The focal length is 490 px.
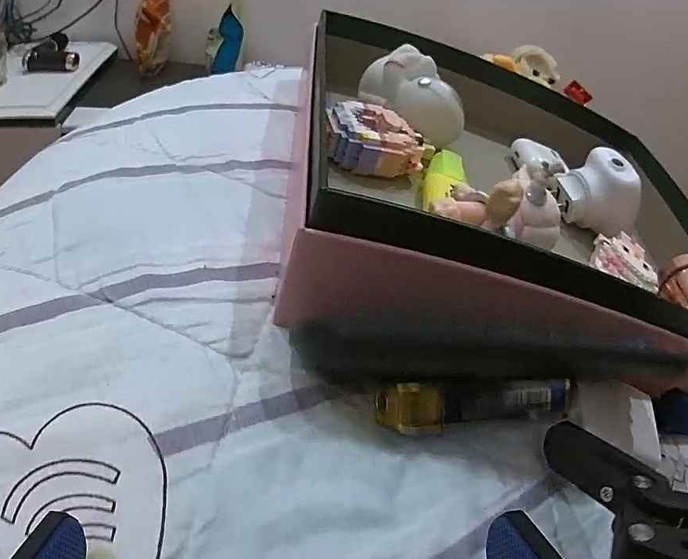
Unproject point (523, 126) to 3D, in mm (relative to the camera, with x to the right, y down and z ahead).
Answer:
(142, -125, 352)

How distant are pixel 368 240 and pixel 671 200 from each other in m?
0.297

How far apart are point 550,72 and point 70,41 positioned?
3.530ft

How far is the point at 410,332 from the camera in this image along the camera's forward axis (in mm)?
149

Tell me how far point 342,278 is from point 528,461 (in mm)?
96

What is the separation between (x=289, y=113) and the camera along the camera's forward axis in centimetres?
28.7

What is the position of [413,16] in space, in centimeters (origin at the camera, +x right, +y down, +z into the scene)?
(17.7, -62.5, 101.8)

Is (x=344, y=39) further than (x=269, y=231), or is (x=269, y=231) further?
(x=344, y=39)

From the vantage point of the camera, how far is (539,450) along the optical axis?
16.7cm

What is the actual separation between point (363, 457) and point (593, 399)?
9.9cm

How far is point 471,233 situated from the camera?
0.480 feet

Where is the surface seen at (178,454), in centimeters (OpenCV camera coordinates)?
(-4.6, 4.8, 12.4)

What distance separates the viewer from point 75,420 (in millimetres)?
120

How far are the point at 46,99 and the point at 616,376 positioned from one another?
37.29 inches

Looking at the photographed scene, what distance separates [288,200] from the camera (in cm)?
21.0

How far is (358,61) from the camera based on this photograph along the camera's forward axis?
0.319 m

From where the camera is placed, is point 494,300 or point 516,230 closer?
point 494,300

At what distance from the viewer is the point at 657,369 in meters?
0.176

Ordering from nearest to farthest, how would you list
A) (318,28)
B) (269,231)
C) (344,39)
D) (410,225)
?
(410,225) < (269,231) < (318,28) < (344,39)

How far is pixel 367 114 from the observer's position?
0.841 feet

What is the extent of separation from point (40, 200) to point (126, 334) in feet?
0.285

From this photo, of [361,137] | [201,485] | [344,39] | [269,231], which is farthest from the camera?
[344,39]

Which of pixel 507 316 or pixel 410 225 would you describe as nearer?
pixel 410 225
